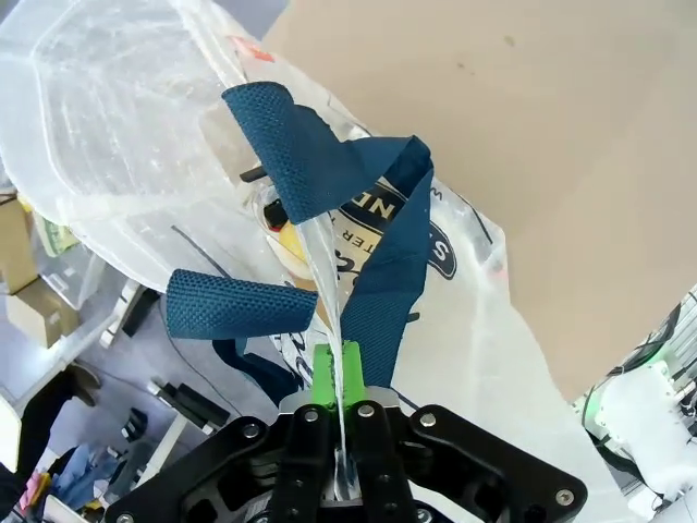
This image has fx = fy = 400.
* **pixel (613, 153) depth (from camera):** 34.8 cm
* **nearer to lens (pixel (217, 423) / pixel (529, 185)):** pixel (529, 185)
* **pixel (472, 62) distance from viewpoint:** 33.7 cm
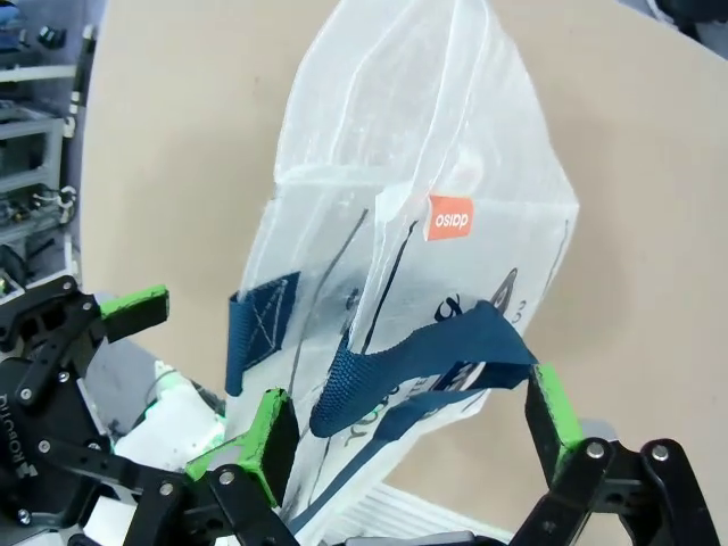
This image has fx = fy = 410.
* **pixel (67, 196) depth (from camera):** 181.0 cm
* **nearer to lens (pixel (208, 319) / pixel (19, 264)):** pixel (208, 319)
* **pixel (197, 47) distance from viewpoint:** 39.2 cm
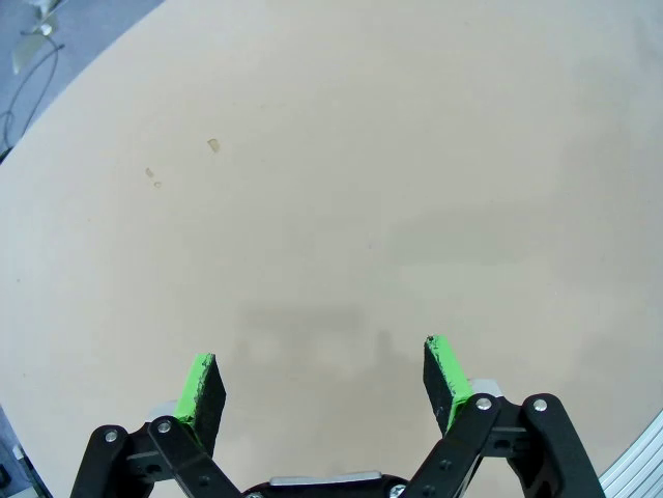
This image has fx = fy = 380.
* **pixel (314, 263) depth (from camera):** 25.5 cm
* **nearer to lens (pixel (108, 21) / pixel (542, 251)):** pixel (542, 251)
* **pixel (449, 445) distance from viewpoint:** 8.0 cm
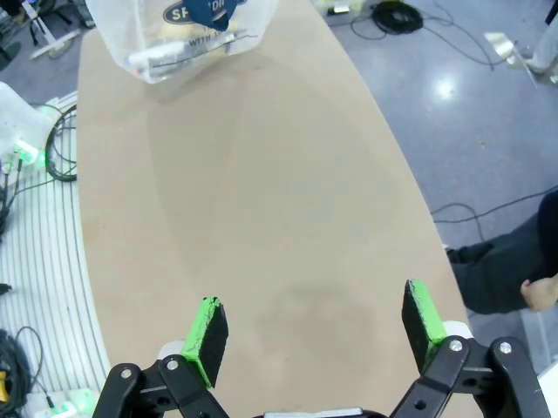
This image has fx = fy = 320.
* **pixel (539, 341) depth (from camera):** 118.8 cm
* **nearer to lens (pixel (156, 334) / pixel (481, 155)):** pixel (156, 334)
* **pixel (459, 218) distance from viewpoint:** 142.8 cm
